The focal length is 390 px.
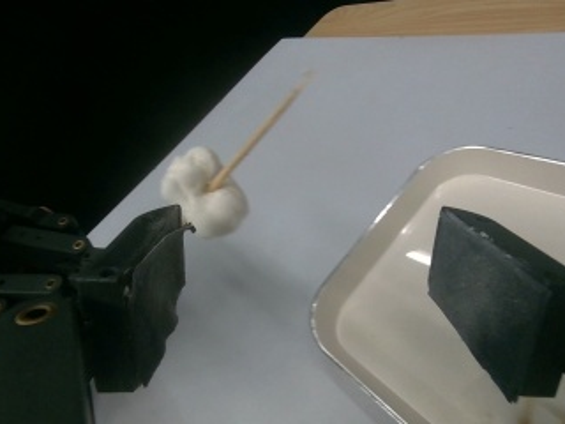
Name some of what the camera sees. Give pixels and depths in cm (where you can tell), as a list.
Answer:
- stick (262, 128)
- marshmallow (205, 198)
- tray (355, 292): 23.0 cm

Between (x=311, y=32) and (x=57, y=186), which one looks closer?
(x=311, y=32)

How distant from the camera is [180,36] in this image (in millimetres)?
912

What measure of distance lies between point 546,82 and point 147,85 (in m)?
0.856

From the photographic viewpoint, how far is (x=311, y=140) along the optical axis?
13.78 inches

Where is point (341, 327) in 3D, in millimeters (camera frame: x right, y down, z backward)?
(34, 66, -221)

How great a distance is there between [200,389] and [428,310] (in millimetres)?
150

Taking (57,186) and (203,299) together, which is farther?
(57,186)

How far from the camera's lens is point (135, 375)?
0.071m

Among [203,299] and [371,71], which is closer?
[203,299]

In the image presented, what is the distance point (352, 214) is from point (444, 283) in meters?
0.174

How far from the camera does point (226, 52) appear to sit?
974 mm

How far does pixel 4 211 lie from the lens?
20.8 centimetres

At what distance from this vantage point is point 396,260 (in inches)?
9.08

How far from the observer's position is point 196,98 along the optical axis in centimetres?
97.2

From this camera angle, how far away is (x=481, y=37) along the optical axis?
31.9 centimetres

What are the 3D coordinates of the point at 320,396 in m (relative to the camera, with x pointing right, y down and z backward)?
(0.020, 0.098, -0.205)

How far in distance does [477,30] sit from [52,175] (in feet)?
2.938
